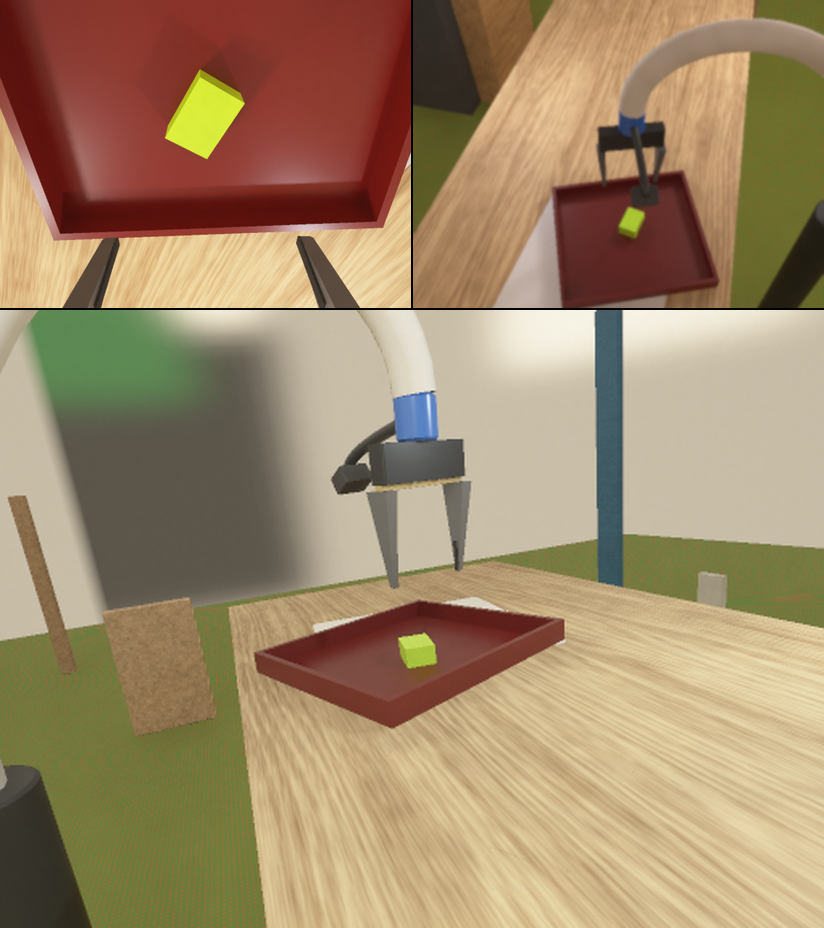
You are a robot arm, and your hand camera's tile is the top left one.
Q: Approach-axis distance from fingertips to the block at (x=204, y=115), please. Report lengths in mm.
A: About 81 mm.
